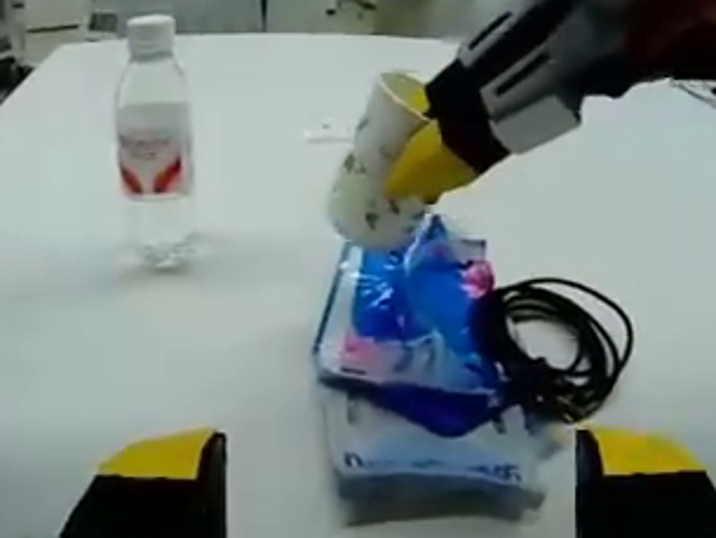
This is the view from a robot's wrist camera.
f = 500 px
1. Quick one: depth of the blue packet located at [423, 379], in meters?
0.258 m
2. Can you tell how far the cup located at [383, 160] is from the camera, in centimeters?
22.8 cm
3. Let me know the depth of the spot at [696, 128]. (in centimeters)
85.1 cm
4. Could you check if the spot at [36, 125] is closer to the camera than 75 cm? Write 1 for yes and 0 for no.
1
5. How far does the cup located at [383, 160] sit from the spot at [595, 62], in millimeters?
108 mm
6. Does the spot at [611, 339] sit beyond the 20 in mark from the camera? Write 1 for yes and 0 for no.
0
